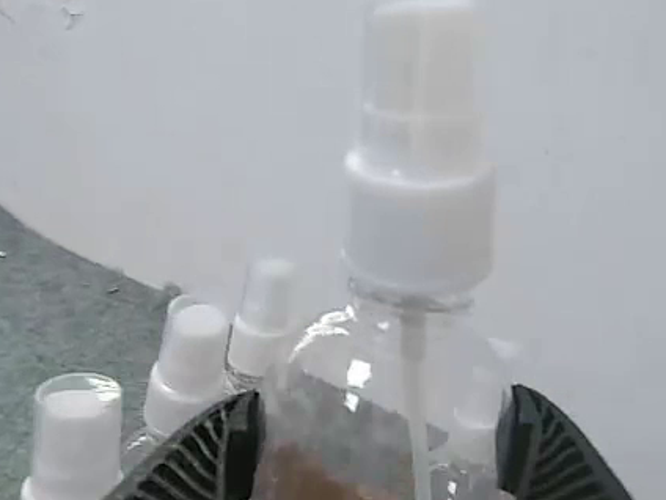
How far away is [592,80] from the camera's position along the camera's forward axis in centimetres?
38.3

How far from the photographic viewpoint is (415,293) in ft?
0.343

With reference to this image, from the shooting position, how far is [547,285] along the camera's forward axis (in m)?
0.416

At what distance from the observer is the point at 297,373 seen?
11.7 cm

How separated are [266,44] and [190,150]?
100mm

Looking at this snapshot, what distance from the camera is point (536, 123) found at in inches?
15.81

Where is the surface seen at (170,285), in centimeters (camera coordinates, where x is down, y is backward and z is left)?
(2.8, -56.4, 12.7)

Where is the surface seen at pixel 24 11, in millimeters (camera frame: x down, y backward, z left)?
(-197, -606, 255)

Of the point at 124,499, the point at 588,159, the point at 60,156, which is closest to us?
the point at 124,499

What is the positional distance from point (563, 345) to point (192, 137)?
0.299m

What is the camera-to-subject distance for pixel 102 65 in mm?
572

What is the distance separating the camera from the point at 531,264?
0.418 m

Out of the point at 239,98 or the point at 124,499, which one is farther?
the point at 239,98

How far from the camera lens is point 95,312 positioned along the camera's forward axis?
1.693ft

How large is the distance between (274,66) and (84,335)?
0.722 ft

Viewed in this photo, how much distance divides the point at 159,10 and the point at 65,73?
115 mm

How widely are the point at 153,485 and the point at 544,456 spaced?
2.23 inches

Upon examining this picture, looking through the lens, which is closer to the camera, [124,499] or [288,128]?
[124,499]

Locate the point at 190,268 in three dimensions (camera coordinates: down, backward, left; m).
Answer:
(0.014, -0.552, 0.109)

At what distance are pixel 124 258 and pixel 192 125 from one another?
131 millimetres

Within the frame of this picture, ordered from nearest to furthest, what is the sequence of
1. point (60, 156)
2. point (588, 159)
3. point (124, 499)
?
1. point (124, 499)
2. point (588, 159)
3. point (60, 156)

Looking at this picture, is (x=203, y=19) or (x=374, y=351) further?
(x=203, y=19)

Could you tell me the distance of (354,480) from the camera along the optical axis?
4.36 inches
